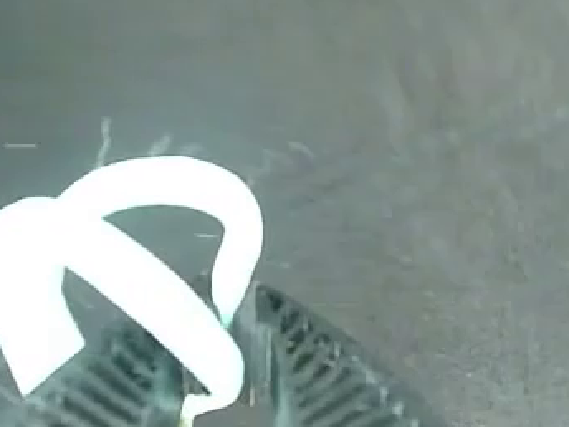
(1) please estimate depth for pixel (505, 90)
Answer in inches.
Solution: 7.5
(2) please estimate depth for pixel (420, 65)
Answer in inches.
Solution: 7.5
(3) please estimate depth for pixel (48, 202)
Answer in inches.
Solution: 8.2
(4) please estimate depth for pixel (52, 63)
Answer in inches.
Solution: 7.6
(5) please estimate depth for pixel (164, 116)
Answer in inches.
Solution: 7.8
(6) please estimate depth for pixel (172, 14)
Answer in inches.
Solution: 7.4
